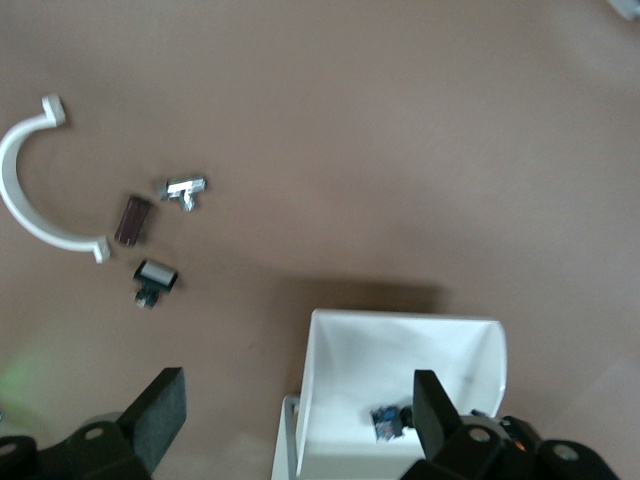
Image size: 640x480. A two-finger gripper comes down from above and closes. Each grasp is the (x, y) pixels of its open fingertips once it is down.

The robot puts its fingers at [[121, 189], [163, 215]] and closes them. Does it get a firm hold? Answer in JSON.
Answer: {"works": true}

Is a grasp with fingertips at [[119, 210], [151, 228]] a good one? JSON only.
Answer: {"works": true}

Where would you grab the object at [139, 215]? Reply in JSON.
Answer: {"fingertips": [[118, 210], [154, 226]]}

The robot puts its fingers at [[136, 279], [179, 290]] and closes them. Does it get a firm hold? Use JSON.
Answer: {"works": true}

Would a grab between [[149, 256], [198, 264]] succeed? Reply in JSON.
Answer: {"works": false, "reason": "misses"}

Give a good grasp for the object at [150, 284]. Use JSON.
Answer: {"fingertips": [[130, 276], [187, 283]]}

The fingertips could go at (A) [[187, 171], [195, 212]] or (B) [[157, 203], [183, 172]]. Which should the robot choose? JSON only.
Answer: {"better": "A", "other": "slips"}

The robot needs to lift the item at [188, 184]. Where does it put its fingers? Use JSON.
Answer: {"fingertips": [[179, 169], [190, 215]]}

